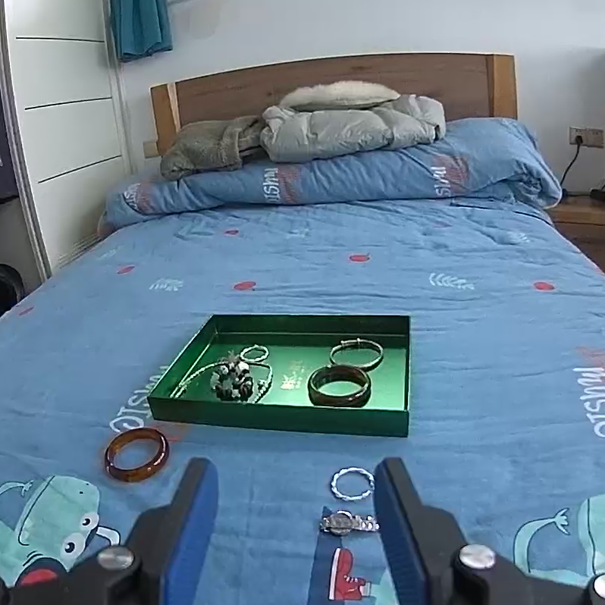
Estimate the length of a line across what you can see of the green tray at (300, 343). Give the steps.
Actual size ~ 31.1 cm
Edges: (167, 370), (408, 376)
Apparent size = sqrt((408 - 167)**2 + (376 - 370)**2) = 241 px
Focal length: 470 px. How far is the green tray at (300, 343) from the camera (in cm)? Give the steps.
Distance = focal length * actual size / apparent size = 470 * 31.1 / 241 = 60.7 cm
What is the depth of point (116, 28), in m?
1.649
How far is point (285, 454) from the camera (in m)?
0.471
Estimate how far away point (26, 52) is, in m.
1.282
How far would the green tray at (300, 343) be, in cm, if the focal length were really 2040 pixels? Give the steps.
Distance = focal length * actual size / apparent size = 2040 * 31.1 / 241 = 263.3 cm
